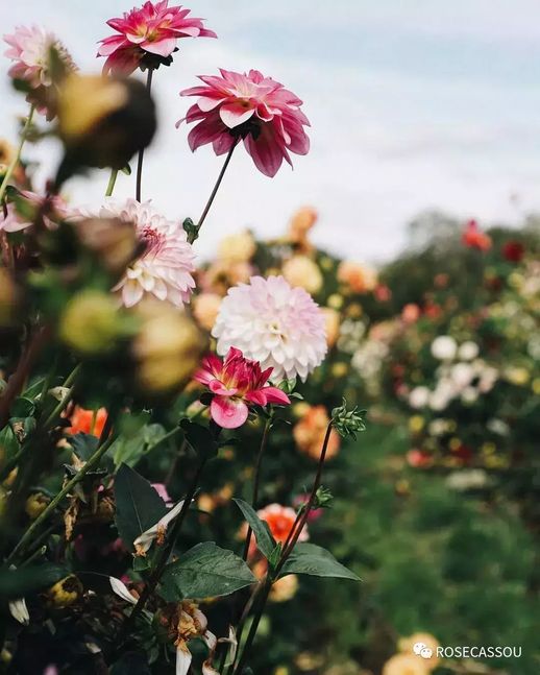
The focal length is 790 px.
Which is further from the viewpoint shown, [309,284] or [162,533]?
[309,284]

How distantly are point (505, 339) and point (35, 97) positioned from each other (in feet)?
15.4

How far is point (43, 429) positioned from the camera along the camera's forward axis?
403 millimetres

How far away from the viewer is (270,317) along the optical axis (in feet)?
2.66

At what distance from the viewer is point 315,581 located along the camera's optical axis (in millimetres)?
2627

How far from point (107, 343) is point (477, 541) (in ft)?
10.4

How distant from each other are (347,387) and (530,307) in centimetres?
203

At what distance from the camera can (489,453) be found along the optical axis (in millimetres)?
4699

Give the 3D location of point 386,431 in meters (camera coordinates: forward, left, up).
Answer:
(5.60, -0.83, -0.67)

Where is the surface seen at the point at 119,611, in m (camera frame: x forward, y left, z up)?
(0.66, 0.13, -0.23)

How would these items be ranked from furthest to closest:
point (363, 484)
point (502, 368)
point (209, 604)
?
point (502, 368) → point (363, 484) → point (209, 604)

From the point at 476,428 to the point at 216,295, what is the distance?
3.00m

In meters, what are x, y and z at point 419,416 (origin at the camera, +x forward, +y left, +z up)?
(5.36, -1.02, -0.54)

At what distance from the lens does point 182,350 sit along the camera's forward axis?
352mm

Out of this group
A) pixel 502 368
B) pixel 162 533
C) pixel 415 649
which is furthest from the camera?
pixel 502 368

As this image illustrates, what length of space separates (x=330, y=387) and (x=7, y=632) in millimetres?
2321

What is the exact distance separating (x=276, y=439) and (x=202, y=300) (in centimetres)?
70

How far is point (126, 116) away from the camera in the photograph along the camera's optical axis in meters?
0.36

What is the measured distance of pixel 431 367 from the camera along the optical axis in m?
5.48

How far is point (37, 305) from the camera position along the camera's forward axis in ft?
1.37

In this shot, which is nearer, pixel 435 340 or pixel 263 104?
pixel 263 104

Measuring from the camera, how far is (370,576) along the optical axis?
3.03 meters
